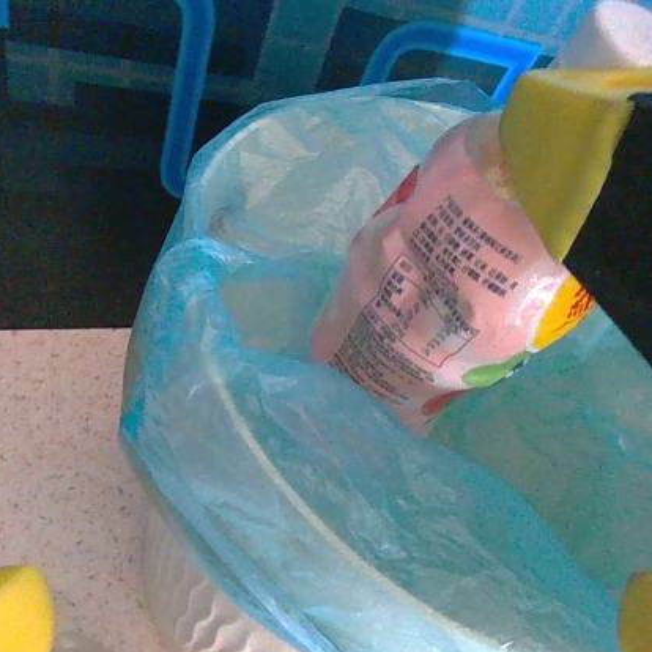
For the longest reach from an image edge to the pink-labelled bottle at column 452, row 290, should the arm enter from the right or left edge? left
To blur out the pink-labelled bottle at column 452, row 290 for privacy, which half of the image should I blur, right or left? right
